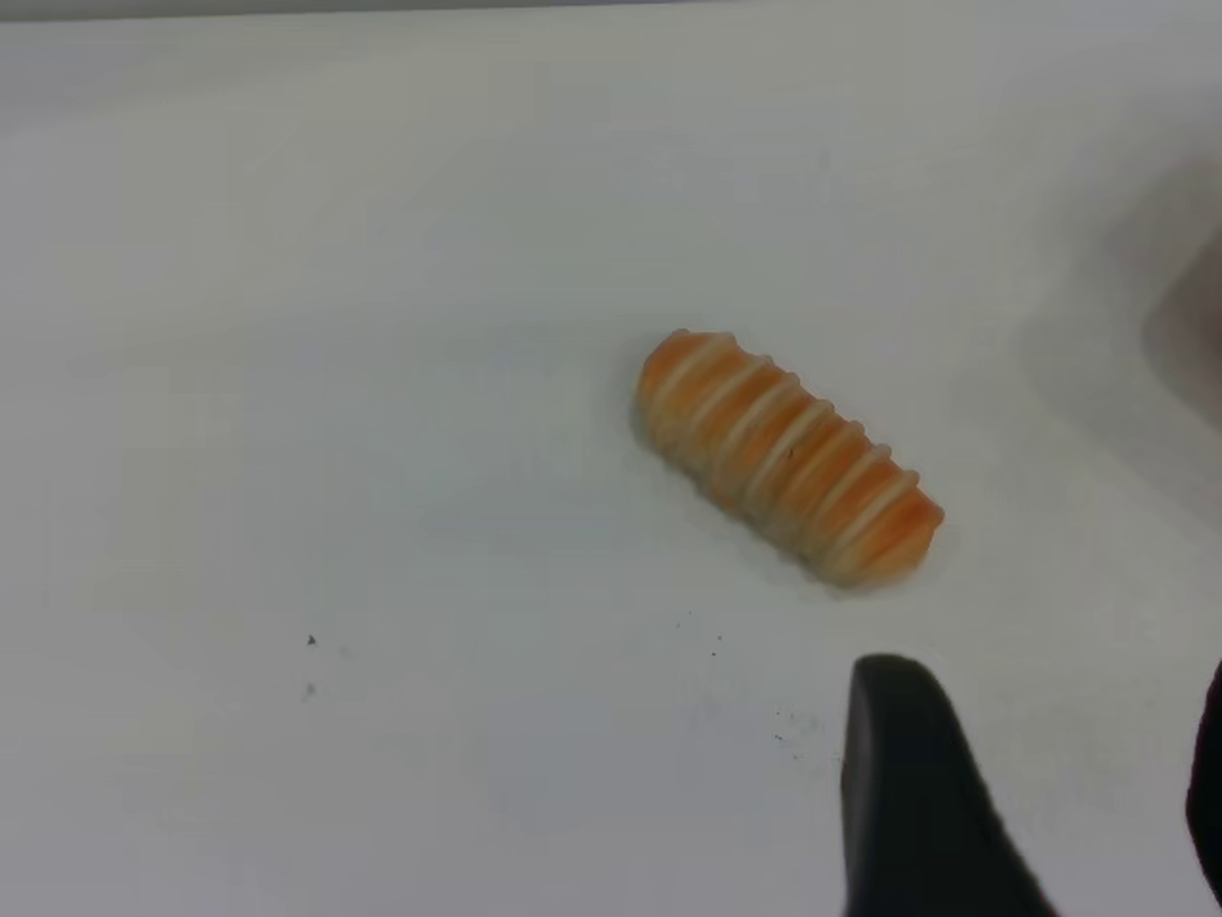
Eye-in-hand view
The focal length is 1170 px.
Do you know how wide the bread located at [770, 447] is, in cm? About 6.1 cm, judging by the image.
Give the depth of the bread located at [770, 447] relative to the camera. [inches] Close to 19.4 in.
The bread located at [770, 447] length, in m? Roughly 0.145 m at its longest.
